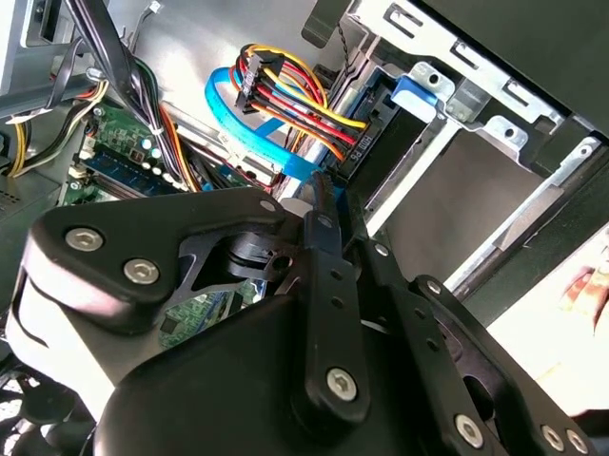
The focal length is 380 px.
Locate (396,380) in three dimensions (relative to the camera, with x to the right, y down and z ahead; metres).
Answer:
(0.020, 0.034, 0.081)

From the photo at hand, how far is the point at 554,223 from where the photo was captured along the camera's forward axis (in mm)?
138

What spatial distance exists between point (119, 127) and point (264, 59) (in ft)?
0.669

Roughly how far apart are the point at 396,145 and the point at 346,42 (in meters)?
0.152

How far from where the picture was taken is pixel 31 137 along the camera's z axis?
1.003 ft

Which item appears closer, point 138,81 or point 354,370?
point 354,370

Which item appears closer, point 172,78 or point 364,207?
point 364,207

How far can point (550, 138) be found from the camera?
0.429 feet

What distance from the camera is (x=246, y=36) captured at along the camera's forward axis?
0.274 meters

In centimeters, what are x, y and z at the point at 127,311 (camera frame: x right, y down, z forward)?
(-3.2, 1.6, 6.8)

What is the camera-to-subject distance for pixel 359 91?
14.8 cm

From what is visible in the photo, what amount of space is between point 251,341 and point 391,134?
4.13 inches

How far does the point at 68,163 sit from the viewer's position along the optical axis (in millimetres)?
323

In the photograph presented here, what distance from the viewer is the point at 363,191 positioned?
16.1 cm

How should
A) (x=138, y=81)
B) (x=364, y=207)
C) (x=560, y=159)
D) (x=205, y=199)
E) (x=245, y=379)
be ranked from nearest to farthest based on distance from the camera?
1. (x=245, y=379)
2. (x=205, y=199)
3. (x=560, y=159)
4. (x=364, y=207)
5. (x=138, y=81)

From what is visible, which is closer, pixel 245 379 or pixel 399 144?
pixel 245 379

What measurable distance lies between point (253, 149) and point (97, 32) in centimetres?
8.8

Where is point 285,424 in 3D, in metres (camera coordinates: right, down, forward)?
(-0.003, 0.034, 0.063)

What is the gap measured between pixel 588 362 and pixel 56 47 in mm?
501

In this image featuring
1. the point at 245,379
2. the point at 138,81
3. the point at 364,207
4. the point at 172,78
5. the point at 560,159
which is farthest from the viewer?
the point at 172,78

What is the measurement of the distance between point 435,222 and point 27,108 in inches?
9.84

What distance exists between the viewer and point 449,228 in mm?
222

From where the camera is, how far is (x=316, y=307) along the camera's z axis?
81 mm
